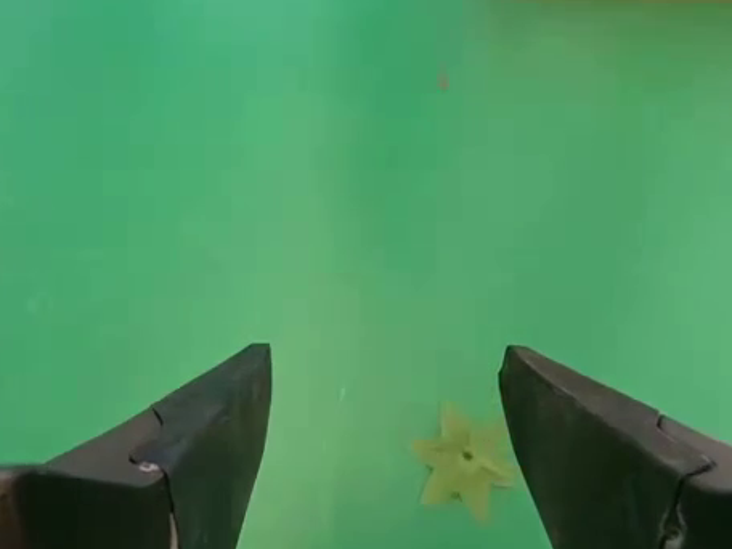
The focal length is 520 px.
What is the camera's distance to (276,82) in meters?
0.324

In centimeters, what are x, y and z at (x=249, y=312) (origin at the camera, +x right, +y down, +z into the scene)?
(-5.5, 1.8, 24.1)

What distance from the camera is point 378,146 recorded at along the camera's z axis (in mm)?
293

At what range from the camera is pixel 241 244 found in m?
0.260

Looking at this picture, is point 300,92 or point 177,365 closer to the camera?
point 177,365

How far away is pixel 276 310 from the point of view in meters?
0.241

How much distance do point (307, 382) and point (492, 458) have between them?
81 mm

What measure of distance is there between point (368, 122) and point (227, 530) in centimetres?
25.8

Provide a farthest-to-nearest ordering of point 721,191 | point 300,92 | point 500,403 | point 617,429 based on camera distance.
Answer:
point 300,92 > point 721,191 > point 500,403 > point 617,429

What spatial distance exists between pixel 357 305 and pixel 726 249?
0.577 ft

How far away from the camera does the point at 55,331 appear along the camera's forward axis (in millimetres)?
238

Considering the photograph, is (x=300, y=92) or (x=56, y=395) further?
(x=300, y=92)

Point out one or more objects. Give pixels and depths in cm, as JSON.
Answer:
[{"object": "small green leaf", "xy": [466, 461], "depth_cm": 20.5}]

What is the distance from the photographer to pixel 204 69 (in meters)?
0.333

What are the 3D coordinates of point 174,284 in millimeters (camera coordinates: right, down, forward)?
(-94, 5, 250)

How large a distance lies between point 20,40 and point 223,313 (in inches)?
11.15

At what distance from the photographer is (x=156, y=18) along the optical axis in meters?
0.365

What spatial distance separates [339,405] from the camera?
8.54 inches
